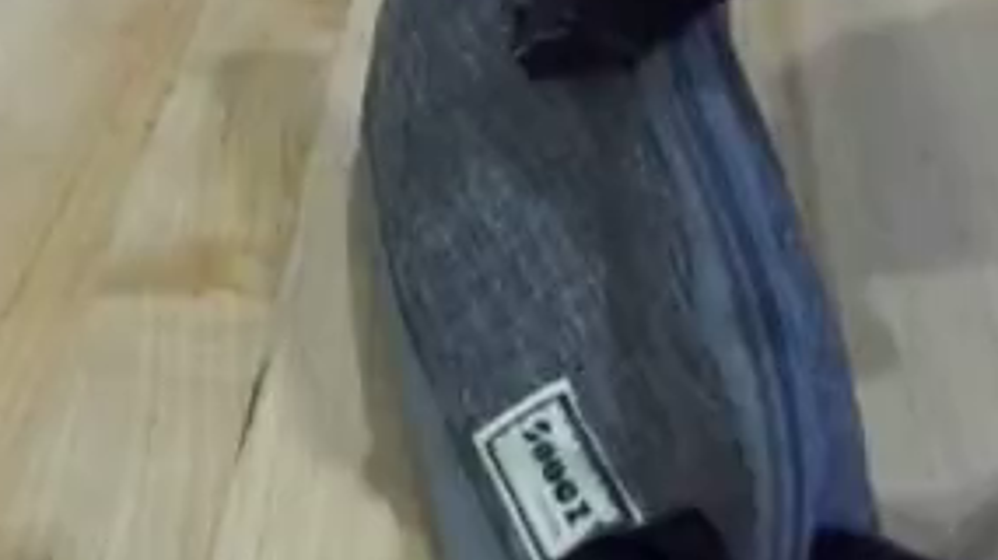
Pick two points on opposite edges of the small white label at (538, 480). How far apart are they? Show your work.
True size ≈ 2.0 cm
Opposite edges: (503, 499), (600, 449)
Apparent size = √((600 − 503)² + (499 − 449)²) = 109 px
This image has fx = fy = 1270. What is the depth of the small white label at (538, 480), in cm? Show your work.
Distance from the camera = focal length × true size ÷ apparent size = 1270 × 2.0 ÷ 109 = 23.3 cm
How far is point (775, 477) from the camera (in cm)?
19.3
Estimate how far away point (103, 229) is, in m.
0.328
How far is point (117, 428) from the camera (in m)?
0.285
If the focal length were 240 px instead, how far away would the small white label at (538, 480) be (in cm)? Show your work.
Distance from the camera = focal length × true size ÷ apparent size = 240 × 2.0 ÷ 109 = 4.4 cm
